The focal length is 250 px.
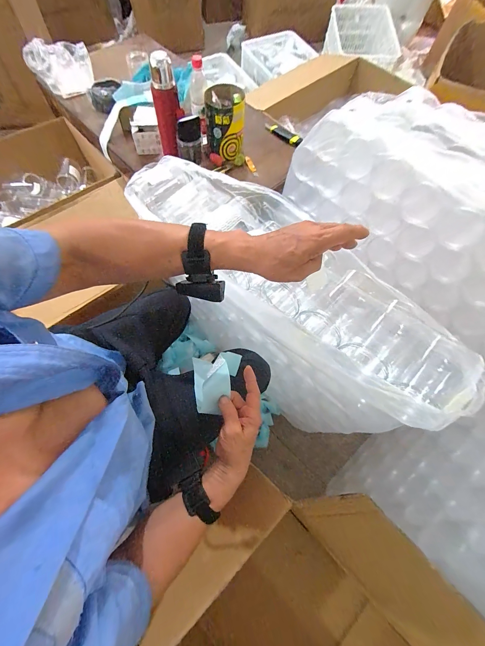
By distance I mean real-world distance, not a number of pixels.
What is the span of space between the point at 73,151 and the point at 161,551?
1569mm

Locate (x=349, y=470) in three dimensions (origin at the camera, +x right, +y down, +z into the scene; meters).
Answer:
(0.378, 0.545, 0.881)

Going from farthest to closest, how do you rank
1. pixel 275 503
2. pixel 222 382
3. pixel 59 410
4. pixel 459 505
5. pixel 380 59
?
pixel 380 59 > pixel 275 503 > pixel 459 505 > pixel 222 382 > pixel 59 410

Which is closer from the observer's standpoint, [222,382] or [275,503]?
[222,382]

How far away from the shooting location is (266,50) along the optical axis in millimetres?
1655

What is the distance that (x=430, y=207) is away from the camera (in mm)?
582

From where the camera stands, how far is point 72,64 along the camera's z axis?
1136 mm

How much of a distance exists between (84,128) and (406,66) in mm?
2245

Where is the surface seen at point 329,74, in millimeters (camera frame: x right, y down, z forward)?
(399, -1167, 1369)

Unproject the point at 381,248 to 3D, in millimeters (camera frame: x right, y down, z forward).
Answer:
(358, -184, 712)

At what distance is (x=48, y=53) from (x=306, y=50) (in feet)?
4.468

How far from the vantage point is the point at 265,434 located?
900 mm

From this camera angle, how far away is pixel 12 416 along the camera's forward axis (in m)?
0.211

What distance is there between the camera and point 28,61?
110.3cm

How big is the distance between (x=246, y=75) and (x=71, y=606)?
2053mm

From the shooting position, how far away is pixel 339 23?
1866 millimetres

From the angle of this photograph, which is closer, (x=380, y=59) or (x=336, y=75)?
(x=336, y=75)

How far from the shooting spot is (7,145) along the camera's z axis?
120.2 cm

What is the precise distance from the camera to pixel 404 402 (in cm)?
36.2

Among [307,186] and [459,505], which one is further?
[307,186]

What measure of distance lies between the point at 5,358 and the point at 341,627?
119.6 cm

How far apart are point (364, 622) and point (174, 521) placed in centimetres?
121.4

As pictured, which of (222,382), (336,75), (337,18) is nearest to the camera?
(222,382)
